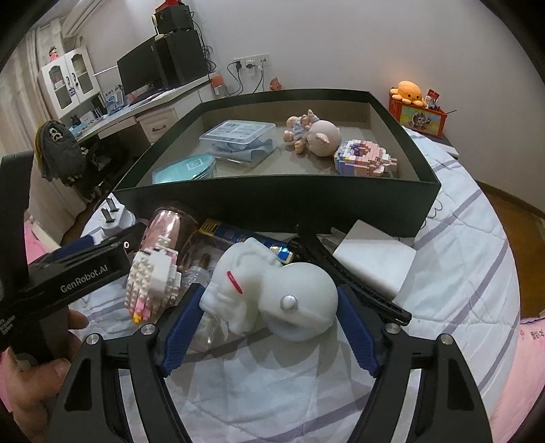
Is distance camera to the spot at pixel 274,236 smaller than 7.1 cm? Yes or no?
no
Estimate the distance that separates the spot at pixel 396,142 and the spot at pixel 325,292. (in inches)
approx. 7.0 in
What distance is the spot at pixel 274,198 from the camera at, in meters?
approx. 0.140 m
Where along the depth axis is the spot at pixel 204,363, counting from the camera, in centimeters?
approx. 11.0 cm
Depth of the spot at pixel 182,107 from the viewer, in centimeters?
approx. 90.8 cm
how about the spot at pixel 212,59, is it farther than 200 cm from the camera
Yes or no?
no
